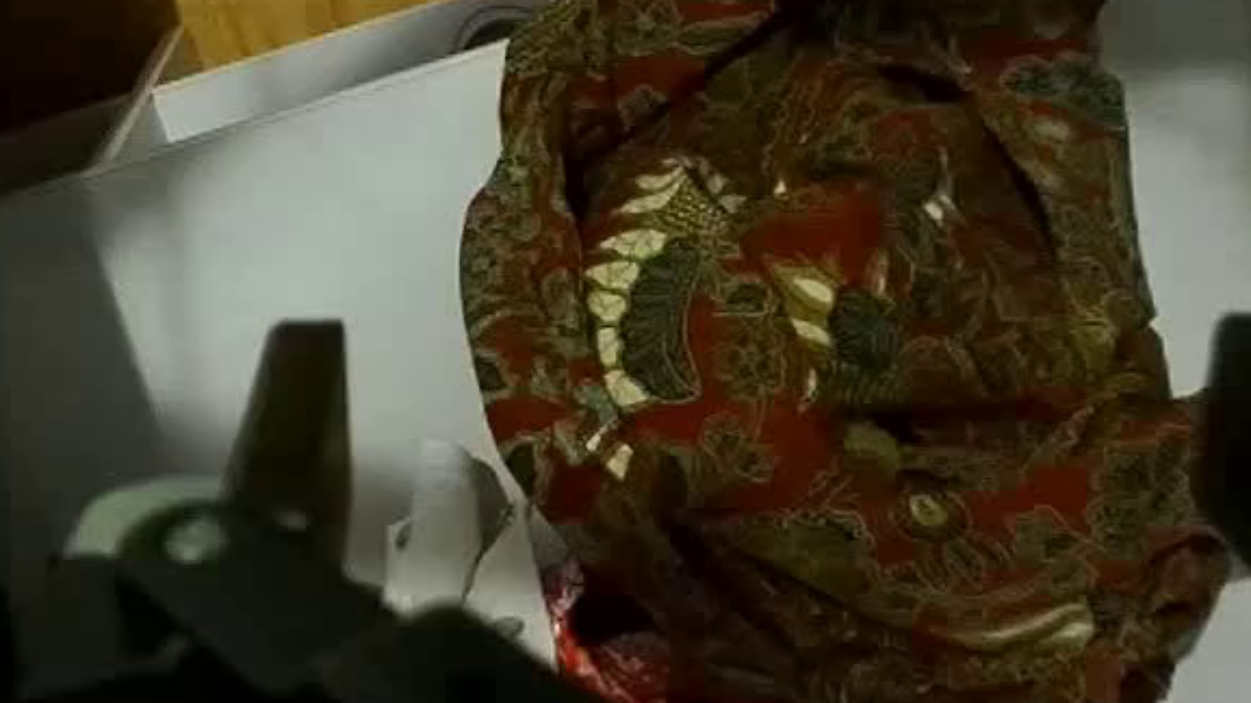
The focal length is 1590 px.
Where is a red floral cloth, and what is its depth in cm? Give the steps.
Location: (855, 367)
Opposite edges: (467, 318), (1150, 304)
Apparent size = √((1150 − 467)² + (318 − 304)²) = 683 px
Physical size ≈ 34.0 cm
Distance = focal length × physical size / apparent size = 1590 × 34.0 / 683 = 79.2 cm
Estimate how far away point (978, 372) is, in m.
0.750
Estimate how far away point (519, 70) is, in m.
0.862
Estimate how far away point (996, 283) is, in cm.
76.1
